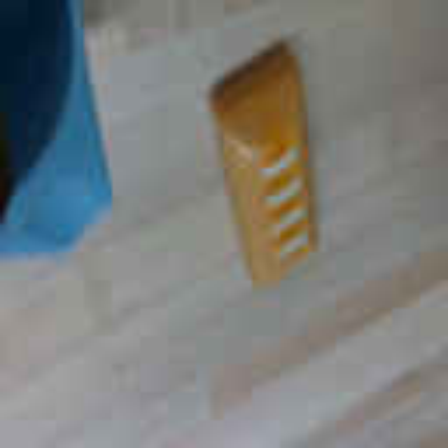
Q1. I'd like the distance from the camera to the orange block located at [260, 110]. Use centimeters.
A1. Somewhere near 22.0 cm.

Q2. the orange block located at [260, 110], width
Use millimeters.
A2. 44 mm or so.

